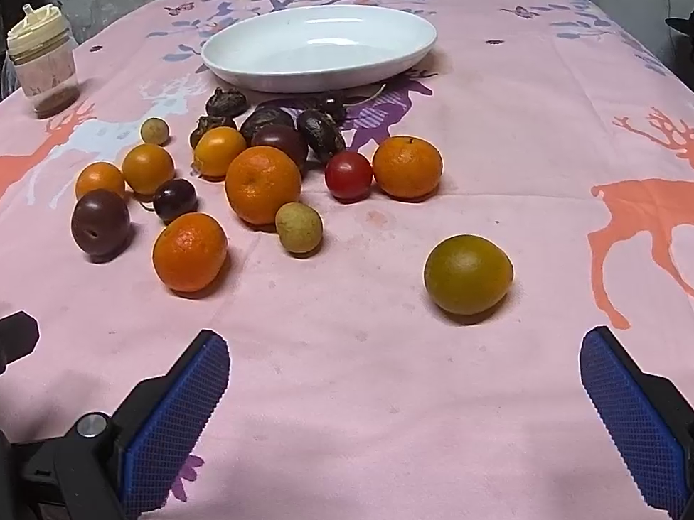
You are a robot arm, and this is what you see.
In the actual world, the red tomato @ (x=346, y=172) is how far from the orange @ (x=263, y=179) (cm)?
roughly 5.3 cm

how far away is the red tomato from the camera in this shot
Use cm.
roughly 26.5 cm

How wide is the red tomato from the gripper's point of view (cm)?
roughly 2.9 cm

